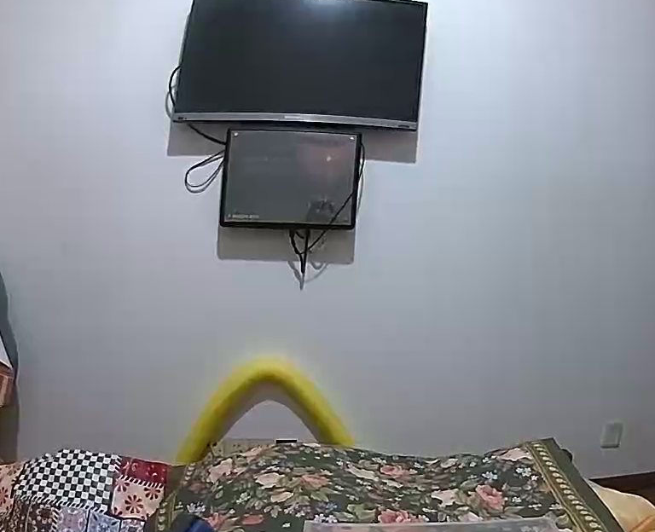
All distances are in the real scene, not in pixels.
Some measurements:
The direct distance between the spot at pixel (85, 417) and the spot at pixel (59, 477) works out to 0.71 m.
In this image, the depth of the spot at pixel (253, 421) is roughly 1.59 m.
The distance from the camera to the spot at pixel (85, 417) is 1.56 m.
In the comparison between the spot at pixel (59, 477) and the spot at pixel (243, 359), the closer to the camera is the spot at pixel (59, 477).
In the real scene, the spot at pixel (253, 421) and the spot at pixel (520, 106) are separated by 1.33 m, point to point.
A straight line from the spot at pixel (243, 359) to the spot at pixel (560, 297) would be 1.06 m long.
